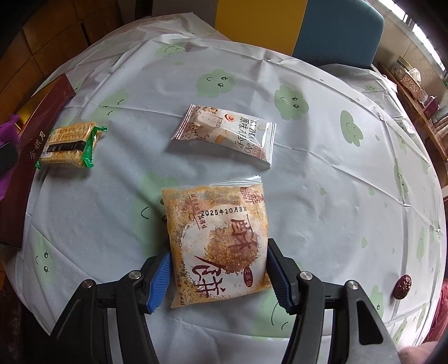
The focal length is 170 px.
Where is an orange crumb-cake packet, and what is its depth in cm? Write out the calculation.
Location: (216, 241)
Opposite edges: (170, 247), (267, 237)
Apparent size = √((267 − 170)² + (247 − 237)²) = 98 px
Actual size ≈ 6.0 cm
Depth = focal length × actual size / apparent size = 170 × 6.0 / 98 = 10.4 cm
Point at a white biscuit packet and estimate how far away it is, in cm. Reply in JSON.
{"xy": [224, 134], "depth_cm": 13.7}
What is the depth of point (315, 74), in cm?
21.0
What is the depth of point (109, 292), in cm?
6.4
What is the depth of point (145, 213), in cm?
12.4
